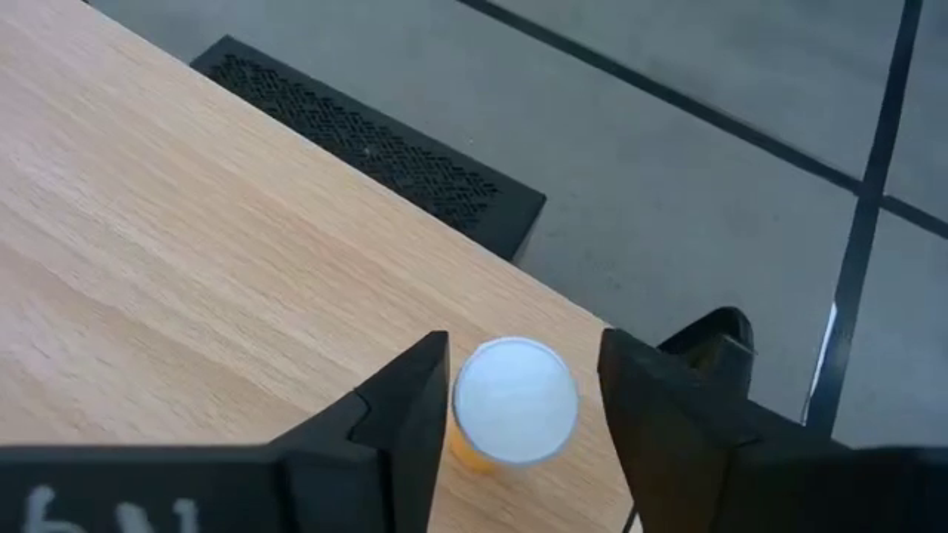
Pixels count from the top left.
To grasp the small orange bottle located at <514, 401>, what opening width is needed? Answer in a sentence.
The breadth of the small orange bottle located at <514, 401> is about 2.6 cm.
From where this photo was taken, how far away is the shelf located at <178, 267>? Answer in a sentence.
The estimated depth of the shelf located at <178, 267> from the camera is 16.7 cm.
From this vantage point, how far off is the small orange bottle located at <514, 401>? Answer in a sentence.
In this image, the depth of the small orange bottle located at <514, 401> is roughly 9.8 cm.
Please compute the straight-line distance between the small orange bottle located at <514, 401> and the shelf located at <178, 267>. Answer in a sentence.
From the small orange bottle located at <514, 401> to the shelf located at <178, 267> it is 13.5 cm.
